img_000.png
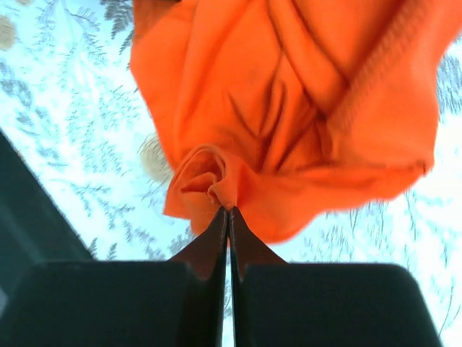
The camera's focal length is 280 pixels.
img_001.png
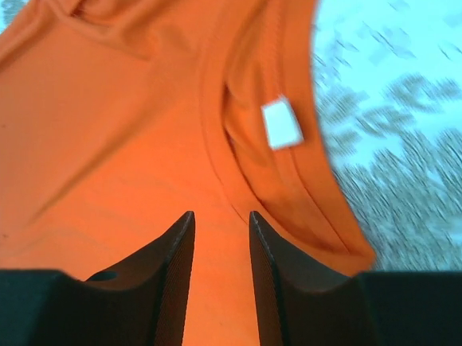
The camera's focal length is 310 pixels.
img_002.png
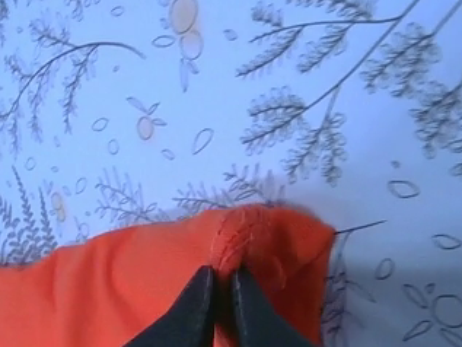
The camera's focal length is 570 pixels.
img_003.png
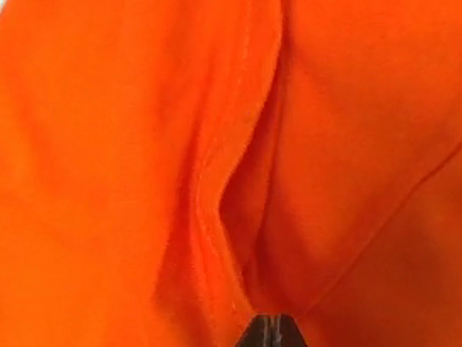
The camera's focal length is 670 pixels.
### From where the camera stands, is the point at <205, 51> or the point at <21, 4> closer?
point at <205, 51>

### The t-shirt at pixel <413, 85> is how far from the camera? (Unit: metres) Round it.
0.16

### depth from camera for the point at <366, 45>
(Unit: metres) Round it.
0.17

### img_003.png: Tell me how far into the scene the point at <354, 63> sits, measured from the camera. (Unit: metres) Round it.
0.17

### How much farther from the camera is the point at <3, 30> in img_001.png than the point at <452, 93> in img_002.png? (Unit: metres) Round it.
0.24

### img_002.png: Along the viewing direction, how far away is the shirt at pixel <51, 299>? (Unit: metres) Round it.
0.25

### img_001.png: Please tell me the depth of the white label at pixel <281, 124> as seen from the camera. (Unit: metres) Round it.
0.19

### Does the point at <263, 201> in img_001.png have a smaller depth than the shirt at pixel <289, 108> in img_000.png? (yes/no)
No

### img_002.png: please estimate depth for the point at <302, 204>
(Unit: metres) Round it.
0.15

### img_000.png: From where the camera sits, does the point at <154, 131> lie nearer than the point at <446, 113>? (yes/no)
No

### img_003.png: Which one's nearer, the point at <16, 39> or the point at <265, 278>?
point at <265, 278>

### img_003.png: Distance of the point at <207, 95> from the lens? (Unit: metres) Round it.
0.18

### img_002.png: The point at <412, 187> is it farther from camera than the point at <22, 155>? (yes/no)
No

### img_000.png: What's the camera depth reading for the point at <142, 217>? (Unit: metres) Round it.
0.24

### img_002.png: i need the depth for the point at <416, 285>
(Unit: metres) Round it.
0.13

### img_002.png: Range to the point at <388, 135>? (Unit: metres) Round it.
0.13

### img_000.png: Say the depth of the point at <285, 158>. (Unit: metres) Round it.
0.18

